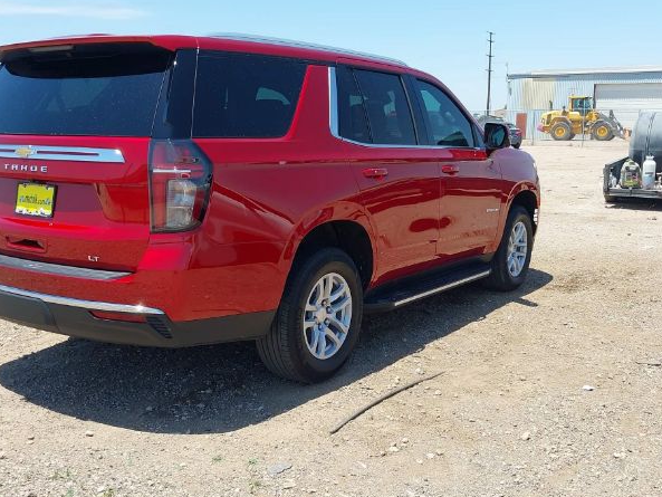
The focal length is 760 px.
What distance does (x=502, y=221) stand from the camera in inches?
266

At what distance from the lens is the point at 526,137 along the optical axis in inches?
2190

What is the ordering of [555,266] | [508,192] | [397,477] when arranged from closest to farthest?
1. [397,477]
2. [508,192]
3. [555,266]

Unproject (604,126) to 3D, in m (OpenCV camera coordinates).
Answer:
(16.69, -7.43, 46.40)

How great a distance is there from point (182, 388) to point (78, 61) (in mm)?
1977

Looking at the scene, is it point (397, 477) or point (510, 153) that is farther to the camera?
point (510, 153)

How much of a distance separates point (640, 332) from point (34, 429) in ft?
14.5

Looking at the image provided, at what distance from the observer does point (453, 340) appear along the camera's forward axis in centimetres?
567

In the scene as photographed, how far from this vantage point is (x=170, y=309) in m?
3.76

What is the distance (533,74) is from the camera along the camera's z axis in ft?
204

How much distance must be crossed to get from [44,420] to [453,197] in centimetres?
336

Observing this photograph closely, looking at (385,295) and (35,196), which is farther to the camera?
(385,295)

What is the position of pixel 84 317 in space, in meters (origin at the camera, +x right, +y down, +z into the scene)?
(-1.26, 0.35, 3.85)

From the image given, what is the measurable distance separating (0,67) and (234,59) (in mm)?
1483

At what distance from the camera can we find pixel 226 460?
3.70 metres

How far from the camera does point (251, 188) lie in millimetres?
3975

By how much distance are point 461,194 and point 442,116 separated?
0.64 meters

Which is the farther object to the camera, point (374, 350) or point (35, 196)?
point (374, 350)

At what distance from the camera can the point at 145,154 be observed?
3.66 metres

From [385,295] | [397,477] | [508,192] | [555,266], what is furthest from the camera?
[555,266]

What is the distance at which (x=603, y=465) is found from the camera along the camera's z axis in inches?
146

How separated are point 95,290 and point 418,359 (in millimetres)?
2353

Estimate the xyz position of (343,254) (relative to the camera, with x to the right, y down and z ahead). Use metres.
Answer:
(0.08, 0.03, 4.67)
